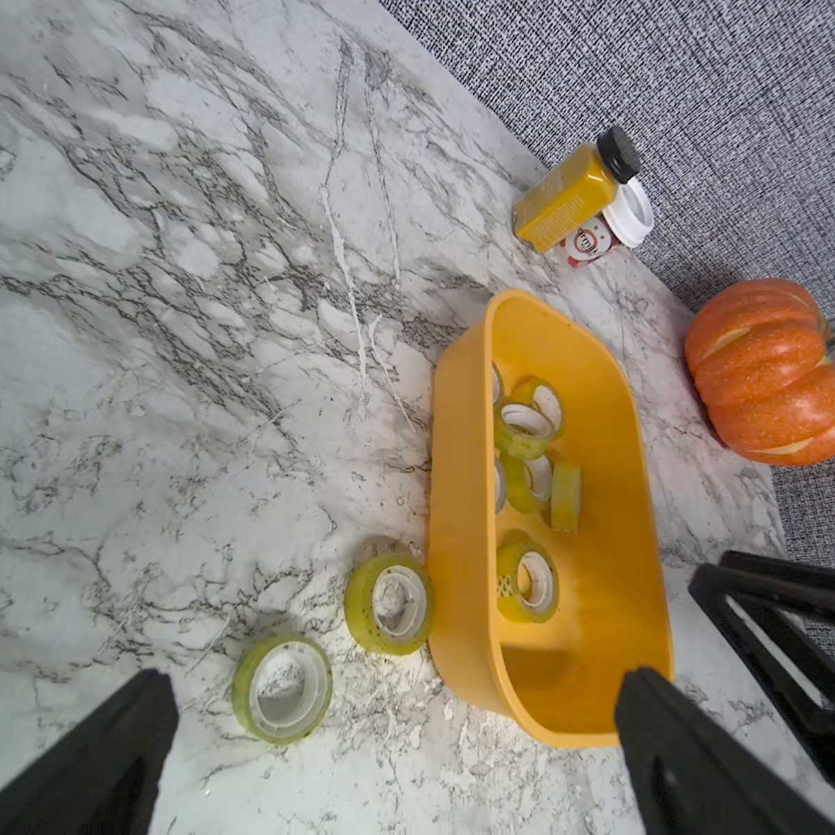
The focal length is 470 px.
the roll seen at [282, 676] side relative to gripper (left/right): Left.
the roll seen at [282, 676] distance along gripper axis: 7.9 centimetres.
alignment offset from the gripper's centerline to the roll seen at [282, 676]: Left by 4.7 centimetres; down by 10.3 centimetres.
